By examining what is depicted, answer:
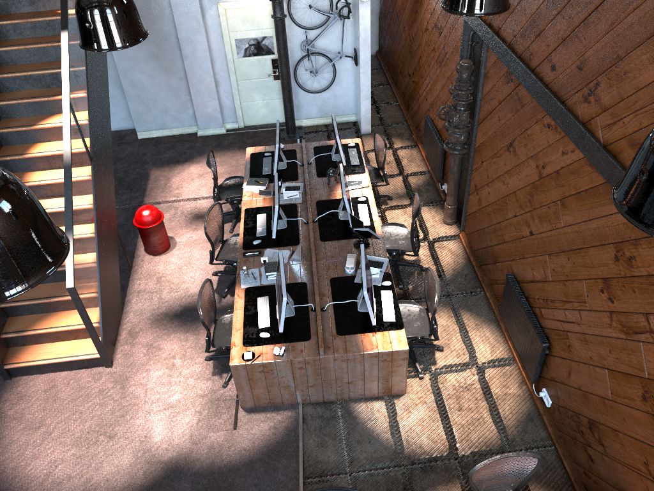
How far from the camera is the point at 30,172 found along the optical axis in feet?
22.2

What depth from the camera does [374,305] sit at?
5.81 metres

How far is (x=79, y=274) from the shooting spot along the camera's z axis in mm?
5889

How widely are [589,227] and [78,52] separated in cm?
579

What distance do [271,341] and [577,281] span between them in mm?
2874

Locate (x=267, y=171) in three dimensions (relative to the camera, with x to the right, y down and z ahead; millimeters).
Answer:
(-836, -1053, 8013)

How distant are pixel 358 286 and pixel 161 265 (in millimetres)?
3051

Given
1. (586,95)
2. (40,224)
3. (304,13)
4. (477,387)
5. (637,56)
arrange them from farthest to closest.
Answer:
(304,13)
(477,387)
(586,95)
(637,56)
(40,224)

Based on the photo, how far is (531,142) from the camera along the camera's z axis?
5.33 m

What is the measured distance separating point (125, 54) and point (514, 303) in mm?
7515

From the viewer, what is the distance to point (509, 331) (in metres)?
6.22

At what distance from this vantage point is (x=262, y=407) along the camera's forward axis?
5.93 meters

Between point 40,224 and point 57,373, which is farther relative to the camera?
point 57,373

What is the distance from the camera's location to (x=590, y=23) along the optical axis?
4098mm

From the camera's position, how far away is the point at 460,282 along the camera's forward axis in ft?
23.6

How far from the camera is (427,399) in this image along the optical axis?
590cm

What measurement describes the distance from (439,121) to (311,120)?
2.87 metres

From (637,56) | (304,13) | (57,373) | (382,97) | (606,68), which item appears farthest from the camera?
(382,97)

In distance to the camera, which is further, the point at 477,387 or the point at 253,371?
the point at 477,387

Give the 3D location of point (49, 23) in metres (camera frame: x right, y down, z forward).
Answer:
(-3.41, -2.73, 6.97)

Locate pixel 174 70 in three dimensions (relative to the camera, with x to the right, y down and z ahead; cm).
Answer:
(-264, -303, 982)

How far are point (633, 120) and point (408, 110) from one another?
7.00 m
